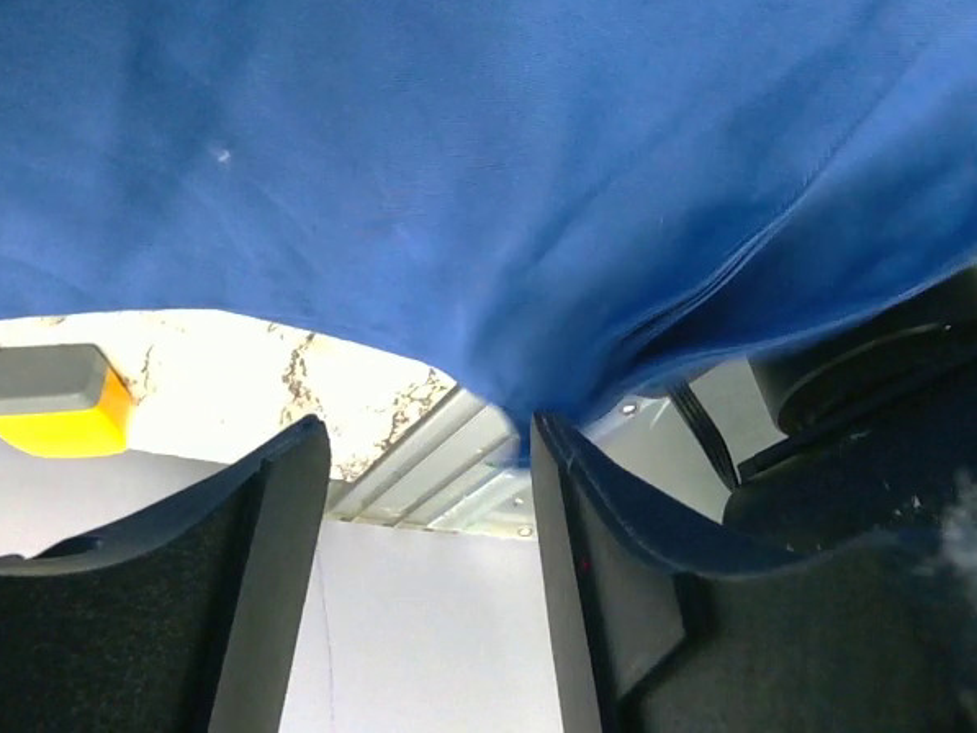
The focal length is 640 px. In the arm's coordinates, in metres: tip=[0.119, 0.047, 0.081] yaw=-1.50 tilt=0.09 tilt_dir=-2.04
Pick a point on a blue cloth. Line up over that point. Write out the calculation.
Blue cloth: at (560, 175)
Spot straight below the gripper: (416, 232)
Offset right in the picture ≈ 0.040 m
Offset up in the picture ≈ 0.018 m
Picture right, in the arm's axes = (cos(yaw), sin(yaw)) = (cos(-1.50), sin(-1.50)) = (0.071, -0.997)
Picture up, in the arm's axes = (-sin(yaw), cos(yaw)) = (0.997, 0.071)
Move = offset right * picture right + offset up * picture up = 0.040 * (0.071, -0.997) + 0.018 * (0.997, 0.071) = (0.021, -0.039) m
New position = tip + move = (0.119, 0.047) + (0.021, -0.039) = (0.140, 0.008) m
Distance to move = sqrt(0.021^2 + (-0.039)^2) = 0.044 m
Already lined up (within 0.02 m)? 0.044 >= 0.02, so no
